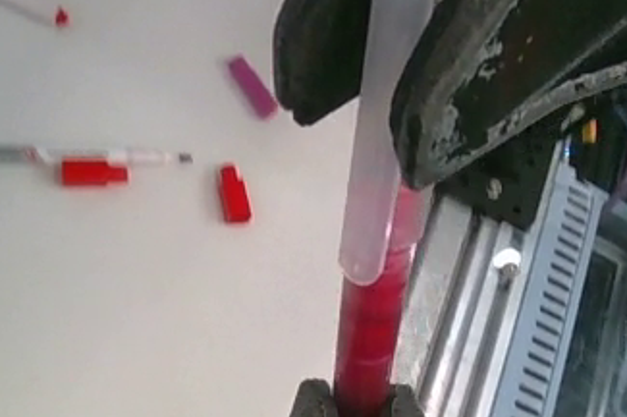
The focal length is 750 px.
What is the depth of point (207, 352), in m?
0.397
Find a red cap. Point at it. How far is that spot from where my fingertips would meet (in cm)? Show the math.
Where the fingertips would meet: pixel (357, 400), depth ≈ 14.9 cm
Red cap: pixel (78, 170), depth ≈ 39.5 cm
Forward = object depth - fingertip depth = 39.5 - 14.9 = 24.6 cm
Right of the fingertips ≈ -15.1 cm
Down from the fingertips ≈ -9.0 cm
Total distance = √(forward² + right² + down²) = √(24.6² + (-15.1)² + (-9.0)²) = 30.2 cm
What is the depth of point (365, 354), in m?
0.118
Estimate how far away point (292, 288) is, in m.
0.426
